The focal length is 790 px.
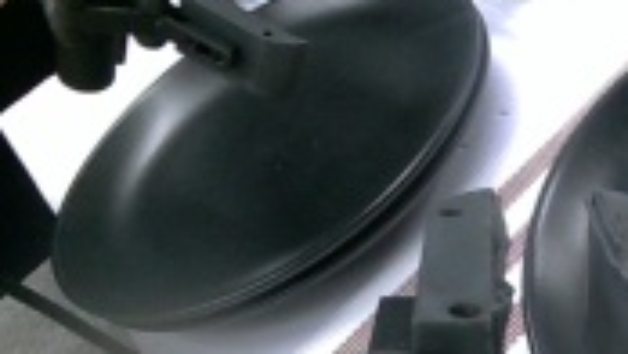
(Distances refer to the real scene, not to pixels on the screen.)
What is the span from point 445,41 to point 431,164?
0.259ft

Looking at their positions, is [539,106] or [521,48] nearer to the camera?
[539,106]

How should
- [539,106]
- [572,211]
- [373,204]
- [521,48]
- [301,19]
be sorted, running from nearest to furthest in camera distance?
1. [572,211]
2. [373,204]
3. [539,106]
4. [521,48]
5. [301,19]

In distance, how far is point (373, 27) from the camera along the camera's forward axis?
38.8cm

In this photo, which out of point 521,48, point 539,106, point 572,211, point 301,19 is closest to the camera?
point 572,211

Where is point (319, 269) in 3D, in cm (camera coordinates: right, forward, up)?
(0.3, 27.9, -3.2)

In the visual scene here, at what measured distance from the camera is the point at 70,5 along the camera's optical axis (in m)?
0.24

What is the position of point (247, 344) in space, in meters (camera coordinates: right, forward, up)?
(-0.025, 0.315, -0.065)

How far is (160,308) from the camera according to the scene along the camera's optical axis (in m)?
0.30

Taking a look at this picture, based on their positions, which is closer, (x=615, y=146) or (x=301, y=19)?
(x=615, y=146)

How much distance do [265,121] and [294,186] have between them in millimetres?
61

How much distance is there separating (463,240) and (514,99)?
0.821 feet

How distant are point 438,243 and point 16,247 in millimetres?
1447

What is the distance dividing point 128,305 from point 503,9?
0.718ft

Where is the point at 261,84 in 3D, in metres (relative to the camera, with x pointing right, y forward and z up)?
(-0.015, 0.251, 0.028)

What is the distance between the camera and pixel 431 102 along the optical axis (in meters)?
0.32

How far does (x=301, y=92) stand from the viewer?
389 mm

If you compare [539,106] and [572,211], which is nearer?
[572,211]

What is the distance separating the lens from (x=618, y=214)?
9.2cm

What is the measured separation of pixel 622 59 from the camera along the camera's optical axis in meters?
0.31

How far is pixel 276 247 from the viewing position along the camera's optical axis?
31.4 cm

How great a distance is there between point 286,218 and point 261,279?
0.05 m

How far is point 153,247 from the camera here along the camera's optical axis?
36.2 cm
